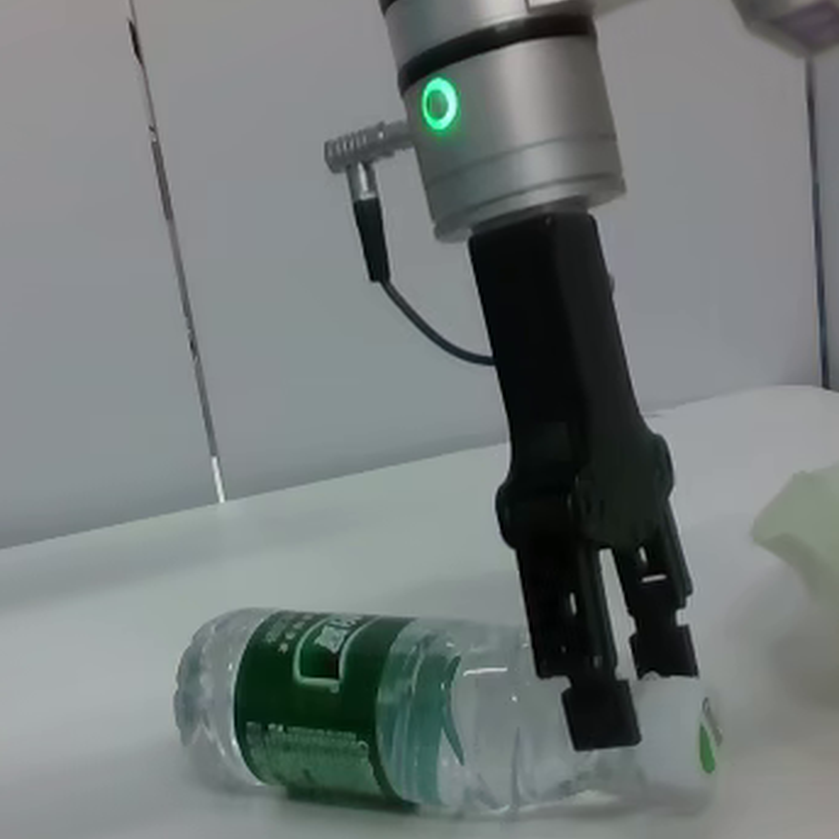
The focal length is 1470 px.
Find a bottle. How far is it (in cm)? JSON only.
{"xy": [310, 703], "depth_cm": 46.3}
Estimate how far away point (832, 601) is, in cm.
48.3
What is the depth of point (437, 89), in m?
0.391
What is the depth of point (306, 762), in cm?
46.9
